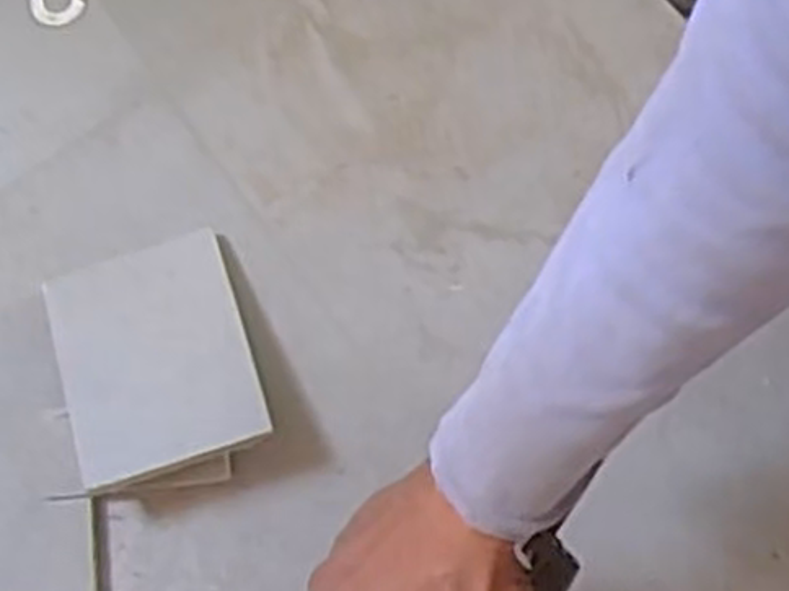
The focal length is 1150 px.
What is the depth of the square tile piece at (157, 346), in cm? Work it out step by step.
Endpoints: (119, 257), (183, 469)
Physical span ≈ 11.2 cm
Span in pixels = √((183 - 119)² + (469 - 257)²) = 221 px
Distance = focal length × physical span / span in pixels = 1150 × 11.2 / 221 = 58.3 cm
